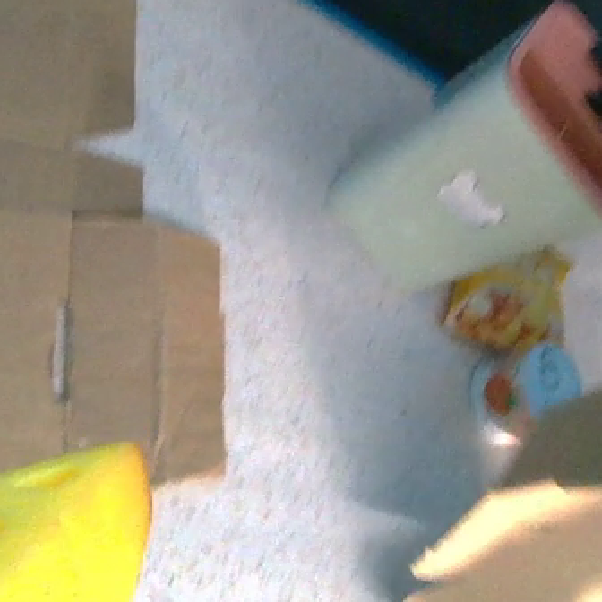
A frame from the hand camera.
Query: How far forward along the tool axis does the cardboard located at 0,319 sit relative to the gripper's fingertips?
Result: approximately 0.247 m
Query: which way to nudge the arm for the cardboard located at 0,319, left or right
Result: left
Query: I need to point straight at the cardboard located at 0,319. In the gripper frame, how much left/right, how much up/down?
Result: 0.212 m to the left, 0.146 m down
